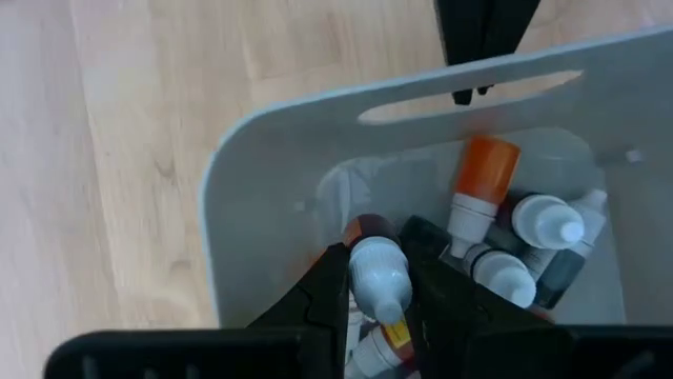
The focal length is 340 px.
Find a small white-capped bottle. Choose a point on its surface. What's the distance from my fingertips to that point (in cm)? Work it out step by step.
Where the fingertips would meet: at (370, 253), depth: about 11.0 cm
Small white-capped bottle: at (491, 266), depth: about 11.3 cm
Ahead = object depth - fingertip depth = 11.3 - 11.0 = 0.3 cm
Right of the fingertips: about 4.1 cm
Down from the fingertips: about 0.5 cm
Total distance = sqrt(ahead^2 + right^2 + down^2) = sqrt(0.3^2 + 4.1^2 + 0.5^2) = 4.1 cm
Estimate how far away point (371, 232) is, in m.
0.096
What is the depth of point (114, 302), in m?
0.178
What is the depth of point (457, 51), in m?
0.079
